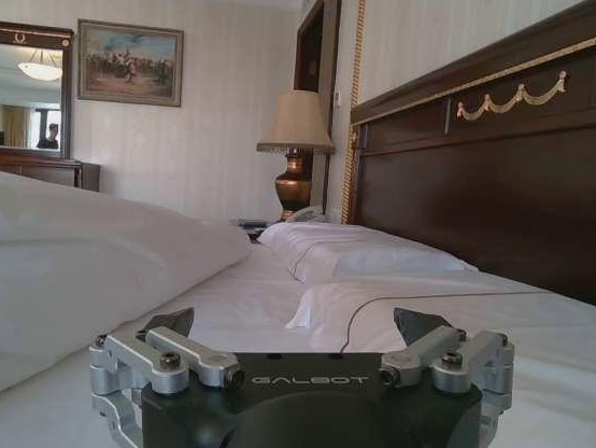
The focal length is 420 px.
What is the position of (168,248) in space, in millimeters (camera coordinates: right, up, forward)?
(-234, -43, 748)

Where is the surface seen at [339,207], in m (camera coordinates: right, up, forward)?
(0.209, 0.086, 2.185)

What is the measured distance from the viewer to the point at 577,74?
0.780 metres

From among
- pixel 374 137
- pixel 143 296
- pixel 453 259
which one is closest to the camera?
pixel 143 296

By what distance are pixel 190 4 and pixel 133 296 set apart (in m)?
3.241

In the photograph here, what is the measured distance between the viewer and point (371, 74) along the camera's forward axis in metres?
1.858

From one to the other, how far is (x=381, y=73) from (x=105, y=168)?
2.398m

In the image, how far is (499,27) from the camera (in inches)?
41.48

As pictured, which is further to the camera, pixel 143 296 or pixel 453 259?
pixel 453 259

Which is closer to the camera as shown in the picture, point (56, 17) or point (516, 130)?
point (516, 130)

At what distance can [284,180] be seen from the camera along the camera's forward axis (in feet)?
7.580

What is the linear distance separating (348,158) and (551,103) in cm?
117.2

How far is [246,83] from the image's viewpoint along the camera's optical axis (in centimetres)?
342.1

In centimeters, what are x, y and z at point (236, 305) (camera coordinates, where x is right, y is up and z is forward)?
(-12.9, -16.8, 87.2)

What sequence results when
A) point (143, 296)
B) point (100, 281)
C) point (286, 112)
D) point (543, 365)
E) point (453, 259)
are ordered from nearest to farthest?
1. point (543, 365)
2. point (100, 281)
3. point (143, 296)
4. point (453, 259)
5. point (286, 112)

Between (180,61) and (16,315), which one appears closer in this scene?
(16,315)

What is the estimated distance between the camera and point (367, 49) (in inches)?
76.14

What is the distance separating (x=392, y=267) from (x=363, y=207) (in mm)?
795

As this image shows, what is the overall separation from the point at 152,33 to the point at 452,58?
8.904 feet

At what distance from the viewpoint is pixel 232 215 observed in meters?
3.573

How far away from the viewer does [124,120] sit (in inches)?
127.75

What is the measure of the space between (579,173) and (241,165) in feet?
9.516

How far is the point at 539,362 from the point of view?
40.7 centimetres
